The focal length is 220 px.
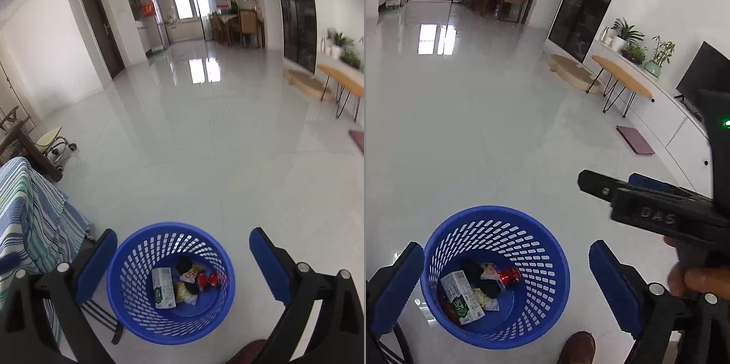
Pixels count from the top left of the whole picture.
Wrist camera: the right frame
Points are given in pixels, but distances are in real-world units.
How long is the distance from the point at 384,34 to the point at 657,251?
2833mm

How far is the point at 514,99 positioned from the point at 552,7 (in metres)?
3.063

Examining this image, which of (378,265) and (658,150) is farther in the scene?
(658,150)

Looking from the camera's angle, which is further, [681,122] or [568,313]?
[681,122]

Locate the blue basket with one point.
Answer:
(497, 338)

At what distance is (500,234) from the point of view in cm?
45.0

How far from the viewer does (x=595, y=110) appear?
1530 millimetres

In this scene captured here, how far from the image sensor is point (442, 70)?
1179mm

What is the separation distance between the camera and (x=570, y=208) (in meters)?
0.838

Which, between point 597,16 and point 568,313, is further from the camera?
point 597,16

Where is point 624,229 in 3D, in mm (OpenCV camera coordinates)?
(329, 198, 887)

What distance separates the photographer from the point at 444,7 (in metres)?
2.794

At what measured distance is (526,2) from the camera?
2884 millimetres

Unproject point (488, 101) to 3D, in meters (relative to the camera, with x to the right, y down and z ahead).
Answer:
(-0.307, -0.435, 1.101)

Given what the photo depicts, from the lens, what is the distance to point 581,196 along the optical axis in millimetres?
908

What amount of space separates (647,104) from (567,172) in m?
1.057

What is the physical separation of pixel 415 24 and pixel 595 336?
312.3cm

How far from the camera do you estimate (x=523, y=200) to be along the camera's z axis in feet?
2.529
